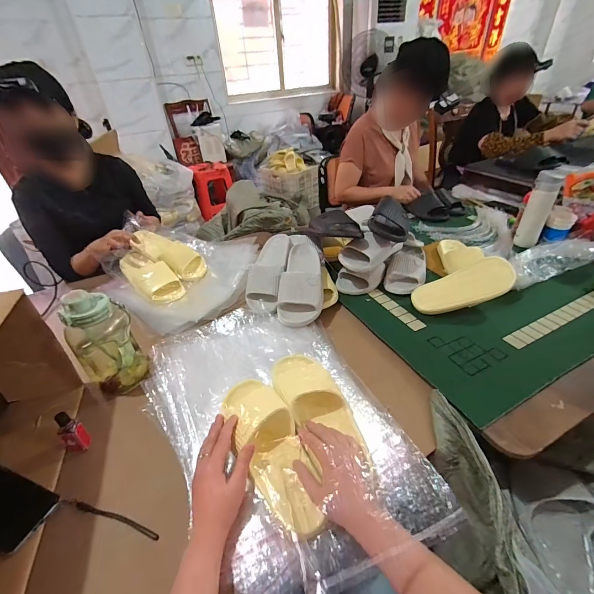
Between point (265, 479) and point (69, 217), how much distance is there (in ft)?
3.41

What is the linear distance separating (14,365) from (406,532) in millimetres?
668

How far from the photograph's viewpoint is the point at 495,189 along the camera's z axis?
1423mm

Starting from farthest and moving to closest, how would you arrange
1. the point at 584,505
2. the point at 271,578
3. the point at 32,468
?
the point at 584,505, the point at 32,468, the point at 271,578

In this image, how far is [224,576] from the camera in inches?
15.54

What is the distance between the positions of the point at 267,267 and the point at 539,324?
0.68 m

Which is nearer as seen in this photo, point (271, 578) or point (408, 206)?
point (271, 578)

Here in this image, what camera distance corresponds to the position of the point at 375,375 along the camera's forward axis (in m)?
0.68

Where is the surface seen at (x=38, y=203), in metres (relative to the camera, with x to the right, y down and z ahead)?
(-0.808, -0.290, 0.969)

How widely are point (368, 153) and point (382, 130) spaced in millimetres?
108

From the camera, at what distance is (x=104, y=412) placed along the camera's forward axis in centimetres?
59.7

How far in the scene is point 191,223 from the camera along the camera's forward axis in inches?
99.75

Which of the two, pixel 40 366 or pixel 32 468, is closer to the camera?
pixel 32 468

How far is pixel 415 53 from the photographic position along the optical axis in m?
1.13

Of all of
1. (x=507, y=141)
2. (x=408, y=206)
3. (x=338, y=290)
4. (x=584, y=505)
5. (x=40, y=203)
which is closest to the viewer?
(x=584, y=505)

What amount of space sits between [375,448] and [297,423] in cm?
13.0

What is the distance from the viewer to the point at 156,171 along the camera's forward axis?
230.2 cm

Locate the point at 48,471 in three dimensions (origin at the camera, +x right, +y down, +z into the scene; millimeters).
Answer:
(-399, 280, 498)

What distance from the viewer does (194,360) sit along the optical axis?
629mm

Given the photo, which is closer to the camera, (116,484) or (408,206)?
(116,484)

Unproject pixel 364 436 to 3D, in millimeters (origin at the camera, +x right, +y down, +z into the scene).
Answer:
(113, 235, 522)

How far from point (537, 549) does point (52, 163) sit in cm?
147.0

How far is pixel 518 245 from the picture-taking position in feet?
3.37
